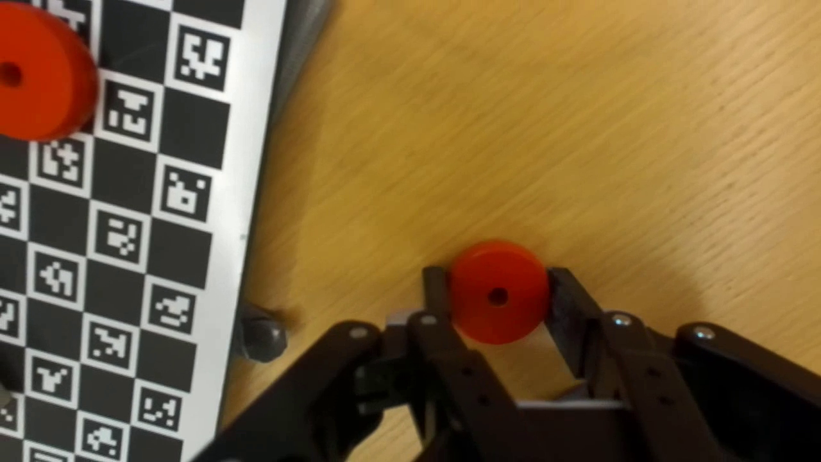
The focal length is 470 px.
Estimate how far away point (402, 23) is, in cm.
14.7
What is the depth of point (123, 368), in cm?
16.3
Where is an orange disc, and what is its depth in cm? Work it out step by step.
Location: (500, 292)
Edge pixels: (499, 241), (499, 343)
Size in pixels = 343 - 241 = 102 px
True size: about 3.6 cm
Depth = focal length * true size / size in pixels = 470 * 3.6 / 102 = 16.6 cm
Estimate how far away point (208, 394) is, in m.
0.163
